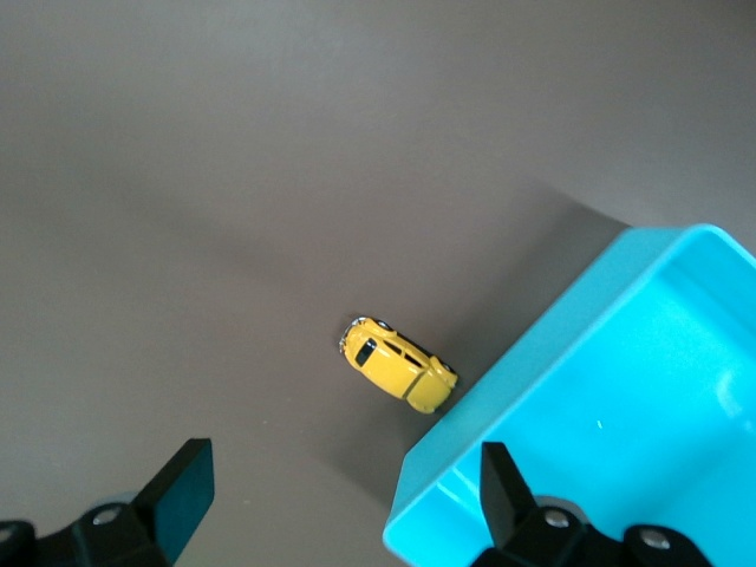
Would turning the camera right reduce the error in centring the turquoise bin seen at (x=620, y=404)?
Yes

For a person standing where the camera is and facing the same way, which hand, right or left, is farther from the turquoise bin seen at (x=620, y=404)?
Left

